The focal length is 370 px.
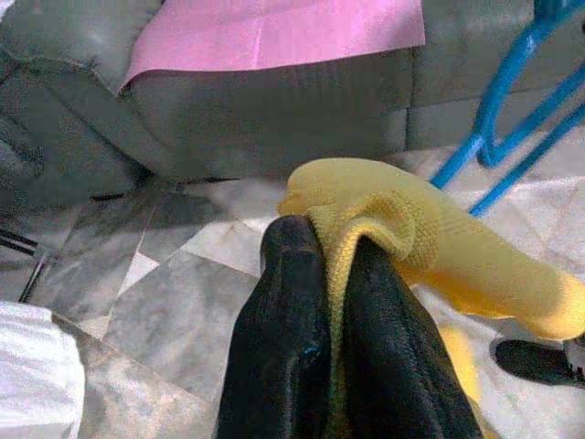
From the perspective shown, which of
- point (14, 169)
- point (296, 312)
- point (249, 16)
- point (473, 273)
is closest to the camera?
point (296, 312)

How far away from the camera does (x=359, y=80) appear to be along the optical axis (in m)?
0.661

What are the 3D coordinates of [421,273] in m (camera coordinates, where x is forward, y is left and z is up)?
(0.089, -0.031, -0.012)

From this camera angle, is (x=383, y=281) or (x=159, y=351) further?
(x=159, y=351)

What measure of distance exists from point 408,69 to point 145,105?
51.1cm

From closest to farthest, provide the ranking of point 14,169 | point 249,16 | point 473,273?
point 473,273, point 249,16, point 14,169

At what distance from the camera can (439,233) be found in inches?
3.40

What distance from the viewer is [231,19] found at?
72.0 centimetres

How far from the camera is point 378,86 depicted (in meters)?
0.675

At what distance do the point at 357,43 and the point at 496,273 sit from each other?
611 mm

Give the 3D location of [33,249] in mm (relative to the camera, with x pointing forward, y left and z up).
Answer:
(1043, 742, -77)

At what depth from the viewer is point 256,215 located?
98.2 cm

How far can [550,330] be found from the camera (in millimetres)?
108

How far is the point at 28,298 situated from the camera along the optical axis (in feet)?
3.403

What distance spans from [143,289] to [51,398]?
320mm

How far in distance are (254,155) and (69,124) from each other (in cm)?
44.7

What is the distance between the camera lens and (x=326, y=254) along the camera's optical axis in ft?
0.240

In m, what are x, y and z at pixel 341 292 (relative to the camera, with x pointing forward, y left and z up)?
(0.066, -0.009, -0.013)

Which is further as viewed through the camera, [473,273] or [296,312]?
[473,273]

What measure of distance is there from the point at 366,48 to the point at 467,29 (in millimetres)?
169

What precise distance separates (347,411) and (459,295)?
2.11 inches

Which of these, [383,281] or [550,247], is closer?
[383,281]

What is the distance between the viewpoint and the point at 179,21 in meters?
0.754
